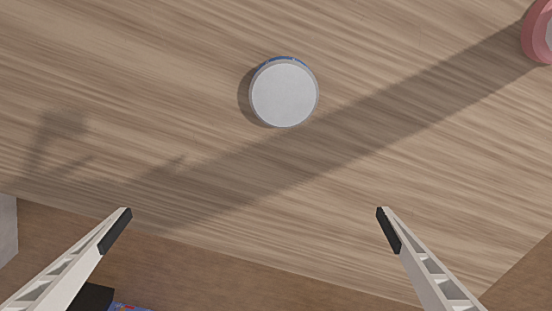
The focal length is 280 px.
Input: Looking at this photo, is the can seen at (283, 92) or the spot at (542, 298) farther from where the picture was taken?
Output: The spot at (542, 298).
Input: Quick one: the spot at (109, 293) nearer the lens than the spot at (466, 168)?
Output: No.
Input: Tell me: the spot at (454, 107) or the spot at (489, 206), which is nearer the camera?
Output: The spot at (454, 107).
